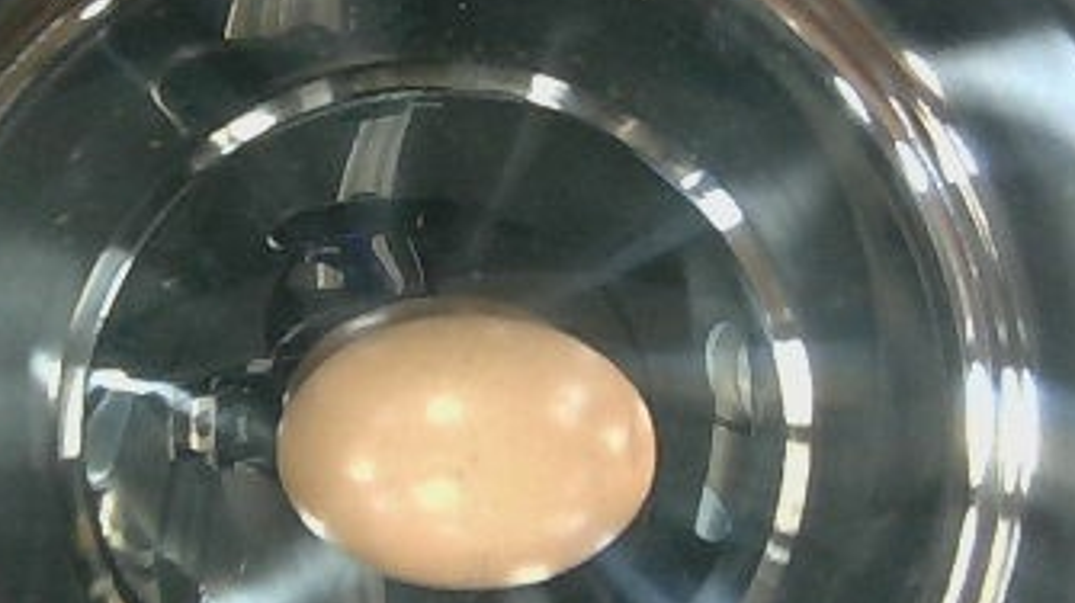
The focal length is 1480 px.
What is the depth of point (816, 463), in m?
0.260
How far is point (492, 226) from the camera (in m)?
0.253
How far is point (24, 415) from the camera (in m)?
0.249
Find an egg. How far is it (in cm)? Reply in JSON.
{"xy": [463, 447], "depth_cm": 22.4}
